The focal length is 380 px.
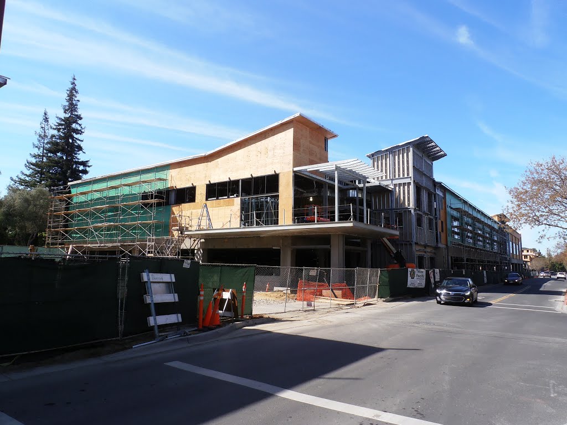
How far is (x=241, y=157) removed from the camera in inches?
1175

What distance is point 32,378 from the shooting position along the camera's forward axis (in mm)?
6398

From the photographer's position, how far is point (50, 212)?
42.5 m

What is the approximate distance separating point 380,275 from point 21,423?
19857 mm

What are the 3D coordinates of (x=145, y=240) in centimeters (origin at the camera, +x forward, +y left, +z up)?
(3484, 1261, -255)

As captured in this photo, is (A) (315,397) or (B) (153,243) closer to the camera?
(A) (315,397)

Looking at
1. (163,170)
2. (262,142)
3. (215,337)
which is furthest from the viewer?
(163,170)

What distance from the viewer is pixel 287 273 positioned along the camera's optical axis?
23297mm

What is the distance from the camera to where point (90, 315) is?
332 inches

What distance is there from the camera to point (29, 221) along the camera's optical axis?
43.7 metres

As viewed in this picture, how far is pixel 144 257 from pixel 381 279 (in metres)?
15.9

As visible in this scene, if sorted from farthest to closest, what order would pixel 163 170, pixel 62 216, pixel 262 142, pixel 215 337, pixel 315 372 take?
1. pixel 62 216
2. pixel 163 170
3. pixel 262 142
4. pixel 215 337
5. pixel 315 372

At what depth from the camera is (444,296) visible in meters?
19.7

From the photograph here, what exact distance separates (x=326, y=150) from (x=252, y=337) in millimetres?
22232

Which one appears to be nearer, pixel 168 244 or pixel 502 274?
pixel 168 244

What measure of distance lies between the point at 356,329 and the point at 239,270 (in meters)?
4.42

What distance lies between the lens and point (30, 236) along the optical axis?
152 feet

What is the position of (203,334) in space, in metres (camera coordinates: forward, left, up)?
(9.96, 2.09, -3.19)

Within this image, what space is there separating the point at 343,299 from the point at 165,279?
1276 centimetres

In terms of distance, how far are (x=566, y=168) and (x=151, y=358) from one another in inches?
1171

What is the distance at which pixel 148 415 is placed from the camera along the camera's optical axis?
477 centimetres

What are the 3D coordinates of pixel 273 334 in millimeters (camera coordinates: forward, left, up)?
(10930, 293, -3497)
